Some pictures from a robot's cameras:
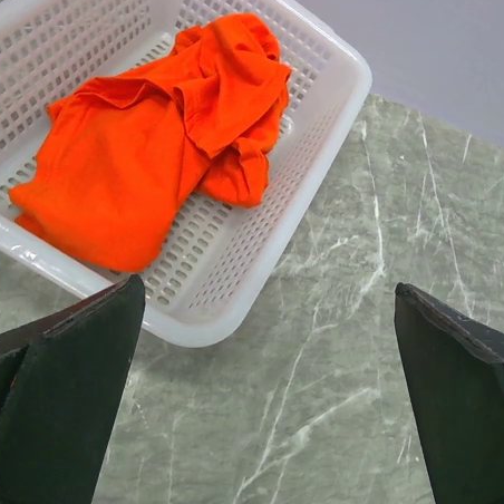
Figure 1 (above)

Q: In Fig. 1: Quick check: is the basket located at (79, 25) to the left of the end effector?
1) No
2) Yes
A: 2
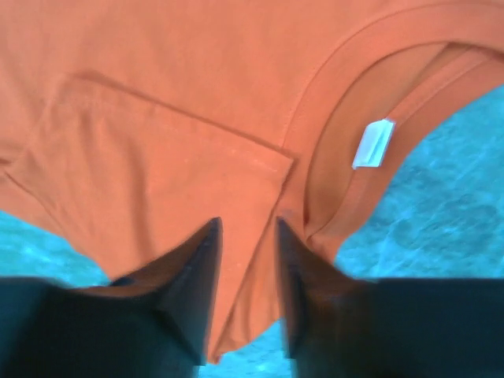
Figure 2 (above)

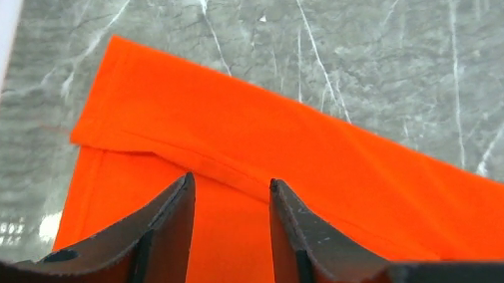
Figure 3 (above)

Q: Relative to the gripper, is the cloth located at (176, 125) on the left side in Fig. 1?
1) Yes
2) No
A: 1
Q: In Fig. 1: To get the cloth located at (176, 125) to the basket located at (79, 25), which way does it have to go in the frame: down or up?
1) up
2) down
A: 1
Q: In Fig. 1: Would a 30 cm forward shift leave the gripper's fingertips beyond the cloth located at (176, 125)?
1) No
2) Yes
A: 2
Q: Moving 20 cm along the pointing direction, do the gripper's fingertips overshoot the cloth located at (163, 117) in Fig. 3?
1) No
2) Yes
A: 2
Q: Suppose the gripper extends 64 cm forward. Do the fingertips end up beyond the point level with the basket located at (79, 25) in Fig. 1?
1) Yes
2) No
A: 1
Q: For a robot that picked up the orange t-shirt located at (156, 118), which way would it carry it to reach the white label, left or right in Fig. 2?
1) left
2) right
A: 2
